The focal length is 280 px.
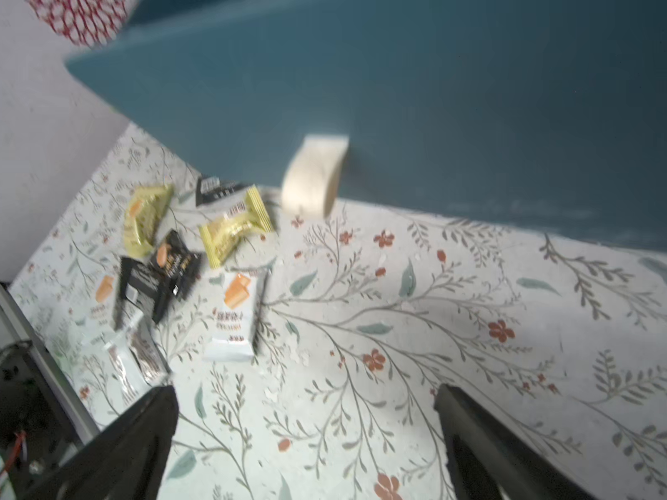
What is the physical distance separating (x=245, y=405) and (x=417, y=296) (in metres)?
0.168

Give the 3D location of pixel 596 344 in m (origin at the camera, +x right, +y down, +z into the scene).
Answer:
(0.159, 0.053, 0.189)

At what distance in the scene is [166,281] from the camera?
29.2cm

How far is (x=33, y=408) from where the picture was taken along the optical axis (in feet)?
0.938

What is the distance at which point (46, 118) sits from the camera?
0.462 meters

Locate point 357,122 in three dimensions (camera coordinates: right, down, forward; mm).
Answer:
(5, -29, 68)

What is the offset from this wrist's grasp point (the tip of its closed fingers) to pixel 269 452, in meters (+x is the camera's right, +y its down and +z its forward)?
(-0.042, 0.098, 0.120)

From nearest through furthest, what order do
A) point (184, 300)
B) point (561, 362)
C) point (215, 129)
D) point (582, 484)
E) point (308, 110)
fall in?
point (308, 110) < point (215, 129) < point (582, 484) < point (561, 362) < point (184, 300)

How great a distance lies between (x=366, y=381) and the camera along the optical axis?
0.216 metres

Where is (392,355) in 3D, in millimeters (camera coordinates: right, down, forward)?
(43, 74, 218)

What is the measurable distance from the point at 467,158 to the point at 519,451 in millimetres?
66

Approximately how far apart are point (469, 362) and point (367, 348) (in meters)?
0.069

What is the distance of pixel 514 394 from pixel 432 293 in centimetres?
7.4

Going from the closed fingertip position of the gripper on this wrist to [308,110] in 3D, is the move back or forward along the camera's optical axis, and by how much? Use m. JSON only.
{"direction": "back", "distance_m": 0.026}

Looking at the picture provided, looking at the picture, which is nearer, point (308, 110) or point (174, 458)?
point (308, 110)

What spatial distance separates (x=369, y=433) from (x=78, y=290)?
43.1 cm

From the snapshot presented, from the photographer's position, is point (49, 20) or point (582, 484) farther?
point (49, 20)

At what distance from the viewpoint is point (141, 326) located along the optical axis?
0.291m

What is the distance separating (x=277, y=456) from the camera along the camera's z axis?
212 mm

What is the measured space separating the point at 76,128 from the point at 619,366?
80.5 centimetres

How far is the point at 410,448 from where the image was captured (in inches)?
7.60

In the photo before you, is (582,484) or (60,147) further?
(60,147)

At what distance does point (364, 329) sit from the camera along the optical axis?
0.232 metres

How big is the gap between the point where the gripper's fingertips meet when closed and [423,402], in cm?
13.5

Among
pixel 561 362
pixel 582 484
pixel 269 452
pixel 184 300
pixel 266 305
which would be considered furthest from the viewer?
pixel 184 300

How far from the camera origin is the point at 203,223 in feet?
1.123

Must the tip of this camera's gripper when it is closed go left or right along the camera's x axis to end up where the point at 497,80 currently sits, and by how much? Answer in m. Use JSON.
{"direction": "right", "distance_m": 0.036}
